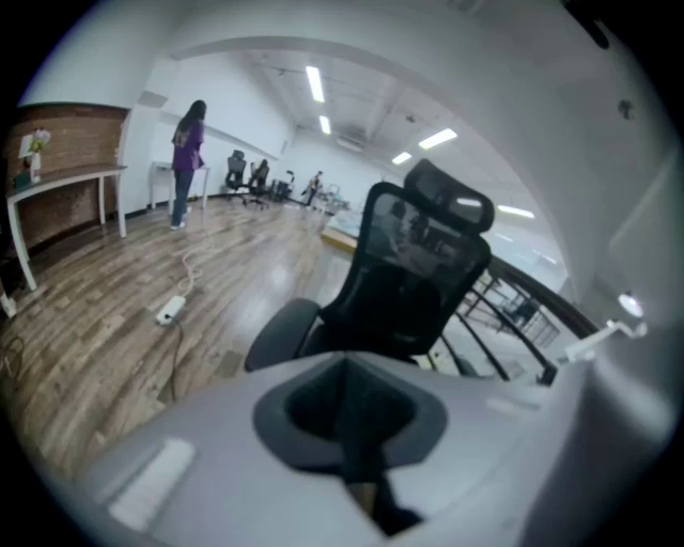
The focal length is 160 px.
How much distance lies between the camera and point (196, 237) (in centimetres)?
144.4

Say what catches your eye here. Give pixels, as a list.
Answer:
- wooden floor [84,319]
- power strip [171,309]

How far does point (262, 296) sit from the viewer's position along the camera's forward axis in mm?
1198

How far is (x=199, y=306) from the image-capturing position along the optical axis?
2.791 feet

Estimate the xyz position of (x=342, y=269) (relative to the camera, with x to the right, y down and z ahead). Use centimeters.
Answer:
(-0.5, -6.9, 225.4)

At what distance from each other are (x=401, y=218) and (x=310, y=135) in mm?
6600

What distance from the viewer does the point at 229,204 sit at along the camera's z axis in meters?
2.89

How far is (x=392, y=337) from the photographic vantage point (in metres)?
0.58

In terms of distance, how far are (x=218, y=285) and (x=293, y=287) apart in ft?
2.11

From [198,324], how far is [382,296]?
1056 mm

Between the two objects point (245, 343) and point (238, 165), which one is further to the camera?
point (238, 165)

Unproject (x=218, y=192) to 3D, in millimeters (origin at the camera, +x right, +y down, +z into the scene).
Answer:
(-2909, -1920, 2947)

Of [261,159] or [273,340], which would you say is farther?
[261,159]

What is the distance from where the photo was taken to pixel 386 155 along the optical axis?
4.67 metres

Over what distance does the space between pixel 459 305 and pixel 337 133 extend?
653.6 centimetres

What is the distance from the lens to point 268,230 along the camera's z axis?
2458mm

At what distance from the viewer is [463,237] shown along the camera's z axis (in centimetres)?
48.9

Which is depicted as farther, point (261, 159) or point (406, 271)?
point (261, 159)
